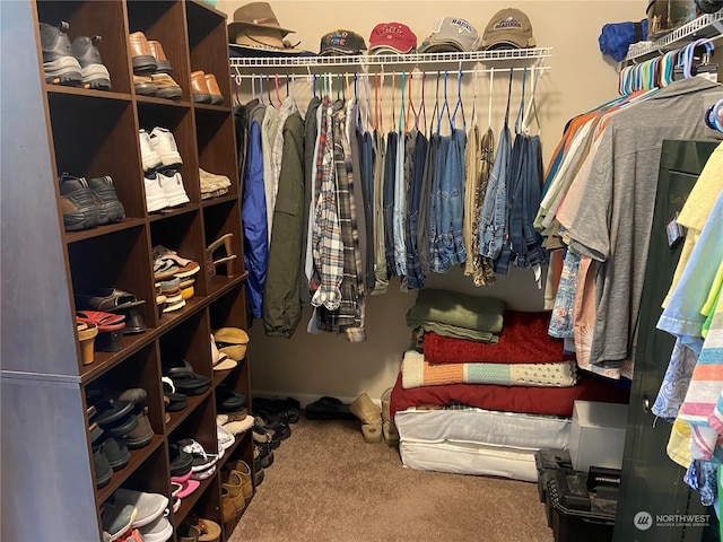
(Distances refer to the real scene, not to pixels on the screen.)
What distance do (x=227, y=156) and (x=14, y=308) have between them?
1.01 meters

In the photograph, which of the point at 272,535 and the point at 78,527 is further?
the point at 272,535

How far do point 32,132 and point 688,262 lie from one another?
4.19 feet

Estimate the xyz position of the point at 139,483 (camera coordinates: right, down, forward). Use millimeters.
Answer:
(-656, 629, 1690)

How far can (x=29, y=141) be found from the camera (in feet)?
3.87

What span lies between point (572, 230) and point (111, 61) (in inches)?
51.9

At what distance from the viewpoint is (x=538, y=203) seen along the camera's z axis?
2.22 m

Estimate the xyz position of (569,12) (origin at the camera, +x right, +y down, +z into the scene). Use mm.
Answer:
(874, -1082, 2398)

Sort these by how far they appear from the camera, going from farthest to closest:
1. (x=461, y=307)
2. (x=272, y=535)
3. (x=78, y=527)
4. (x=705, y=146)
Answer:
(x=461, y=307) → (x=272, y=535) → (x=78, y=527) → (x=705, y=146)

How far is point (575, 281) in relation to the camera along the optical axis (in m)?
1.81

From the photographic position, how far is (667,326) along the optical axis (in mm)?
1001

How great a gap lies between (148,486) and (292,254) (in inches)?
38.5

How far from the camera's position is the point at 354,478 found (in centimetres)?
246

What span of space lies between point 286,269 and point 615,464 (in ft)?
4.78

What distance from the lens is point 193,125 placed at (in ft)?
5.85

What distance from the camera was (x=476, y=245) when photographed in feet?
7.52

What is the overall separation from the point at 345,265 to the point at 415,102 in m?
0.87

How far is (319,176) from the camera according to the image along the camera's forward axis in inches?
87.4

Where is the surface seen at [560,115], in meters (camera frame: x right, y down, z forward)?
(0.87, -0.68, 2.50)

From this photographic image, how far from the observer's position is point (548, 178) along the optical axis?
2.13m

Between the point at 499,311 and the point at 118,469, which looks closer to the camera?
the point at 118,469

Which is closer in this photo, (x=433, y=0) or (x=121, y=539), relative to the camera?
(x=121, y=539)

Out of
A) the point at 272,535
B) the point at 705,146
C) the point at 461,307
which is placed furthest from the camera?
the point at 461,307
